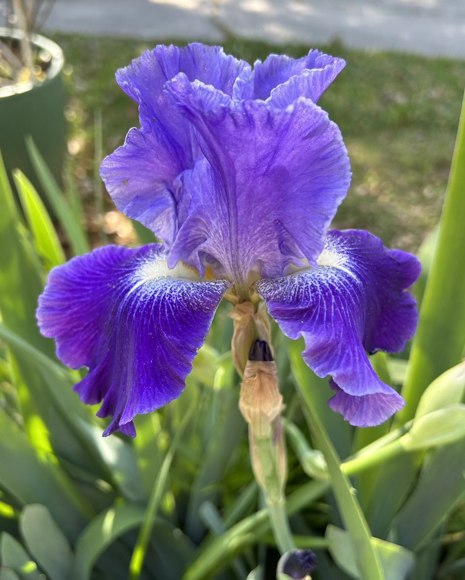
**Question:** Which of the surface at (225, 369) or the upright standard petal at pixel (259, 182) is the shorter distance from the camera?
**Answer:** the upright standard petal at pixel (259, 182)

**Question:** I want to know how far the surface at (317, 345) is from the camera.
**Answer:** 30.9cm

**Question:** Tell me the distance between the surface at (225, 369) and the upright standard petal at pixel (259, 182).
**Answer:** 13.9cm

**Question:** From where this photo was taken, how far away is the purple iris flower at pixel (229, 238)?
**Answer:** 33.7cm

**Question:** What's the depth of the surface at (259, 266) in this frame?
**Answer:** 34.4cm

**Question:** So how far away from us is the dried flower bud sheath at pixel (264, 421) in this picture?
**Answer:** 34.4cm

